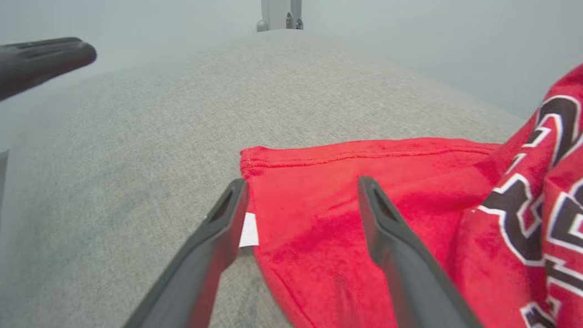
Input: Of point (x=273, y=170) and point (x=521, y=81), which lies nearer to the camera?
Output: point (x=273, y=170)
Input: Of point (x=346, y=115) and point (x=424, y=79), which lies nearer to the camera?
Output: point (x=346, y=115)
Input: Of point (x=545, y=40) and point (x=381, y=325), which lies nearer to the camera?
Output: point (x=381, y=325)
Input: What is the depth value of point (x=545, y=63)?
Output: around 0.462 meters
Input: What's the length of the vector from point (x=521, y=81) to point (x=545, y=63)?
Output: around 0.048 meters
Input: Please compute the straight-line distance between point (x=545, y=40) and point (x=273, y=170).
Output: around 0.549 meters
